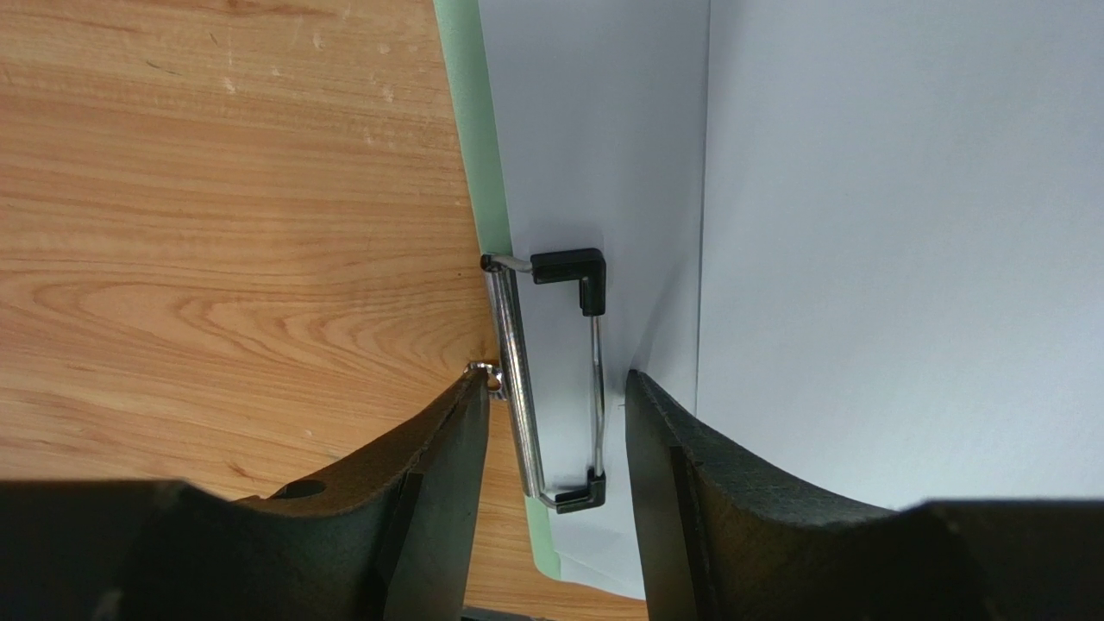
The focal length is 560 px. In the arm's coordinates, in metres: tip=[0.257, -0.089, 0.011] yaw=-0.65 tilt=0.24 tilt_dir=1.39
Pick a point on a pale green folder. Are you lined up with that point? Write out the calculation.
Pale green folder: at (480, 147)
Going straight down, the gripper lands at: (558, 377)
Offset right in the image ≈ -0.017 m
Offset up in the image ≈ 0.064 m
Image right, in the arm's axes = (cos(yaw), sin(yaw)) = (cos(-0.65), sin(-0.65)) = (0.796, -0.605)
Image up, in the arm's axes = (-sin(yaw), cos(yaw)) = (0.605, 0.796)
Move = offset right · image right + offset up · image up = -0.017 · (0.796, -0.605) + 0.064 · (0.605, 0.796) = (0.025, 0.061) m
Target = tip + move = (0.257, -0.089) + (0.025, 0.061) = (0.282, -0.028) m
Distance to move = √(0.025² + 0.061²) = 0.066 m
Lined up (within 0.02 m)? 0.066 ≥ 0.02, so no
